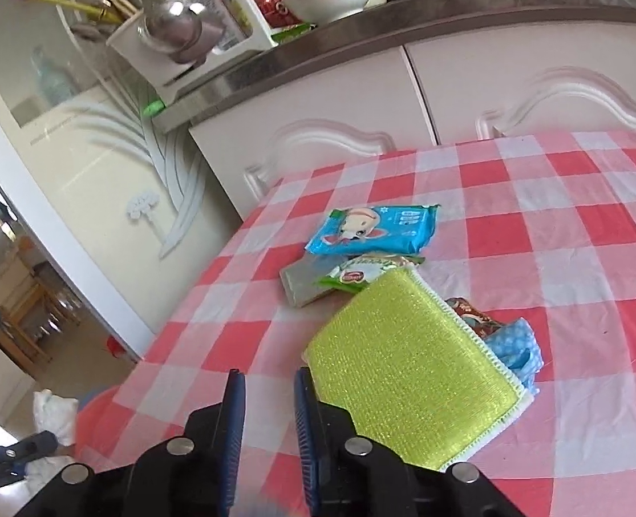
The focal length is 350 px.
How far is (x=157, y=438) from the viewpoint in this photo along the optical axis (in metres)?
0.237

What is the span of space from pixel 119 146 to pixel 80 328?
1.992 metres

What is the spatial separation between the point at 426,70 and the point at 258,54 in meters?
0.231

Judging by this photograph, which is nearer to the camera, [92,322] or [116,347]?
[116,347]

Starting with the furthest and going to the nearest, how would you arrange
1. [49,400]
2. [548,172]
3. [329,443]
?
1. [548,172]
2. [49,400]
3. [329,443]

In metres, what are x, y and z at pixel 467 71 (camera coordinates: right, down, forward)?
(0.195, -0.238, 0.369)

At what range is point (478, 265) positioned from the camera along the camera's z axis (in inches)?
9.98

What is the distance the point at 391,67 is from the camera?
404 mm

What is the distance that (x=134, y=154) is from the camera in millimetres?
572

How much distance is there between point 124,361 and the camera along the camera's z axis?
1428 mm

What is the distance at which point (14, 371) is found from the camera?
1.559 metres

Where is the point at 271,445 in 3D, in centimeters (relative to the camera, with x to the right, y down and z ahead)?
(-2.8, 12.0, 20.1)

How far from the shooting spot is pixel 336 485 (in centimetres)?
6.6

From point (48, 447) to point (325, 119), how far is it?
51.2 cm

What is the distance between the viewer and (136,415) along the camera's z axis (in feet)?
0.877

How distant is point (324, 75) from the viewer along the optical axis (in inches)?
17.42

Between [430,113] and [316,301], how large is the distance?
0.309 meters

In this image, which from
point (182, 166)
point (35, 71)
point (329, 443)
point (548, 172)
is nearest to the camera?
point (329, 443)

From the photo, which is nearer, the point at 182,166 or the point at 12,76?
the point at 12,76

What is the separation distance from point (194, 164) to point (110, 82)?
0.254m

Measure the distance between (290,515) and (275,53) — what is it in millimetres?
500

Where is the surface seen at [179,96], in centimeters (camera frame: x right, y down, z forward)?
(-22.7, -28.4, 52.2)

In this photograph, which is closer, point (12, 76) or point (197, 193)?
point (12, 76)
